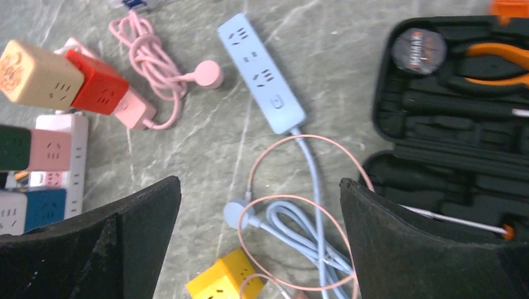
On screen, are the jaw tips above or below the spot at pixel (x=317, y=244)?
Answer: Above
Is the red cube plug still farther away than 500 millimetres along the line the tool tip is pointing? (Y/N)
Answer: N
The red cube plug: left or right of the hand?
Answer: Left
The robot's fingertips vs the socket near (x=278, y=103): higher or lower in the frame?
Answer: Lower
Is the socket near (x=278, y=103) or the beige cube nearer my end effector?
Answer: The socket
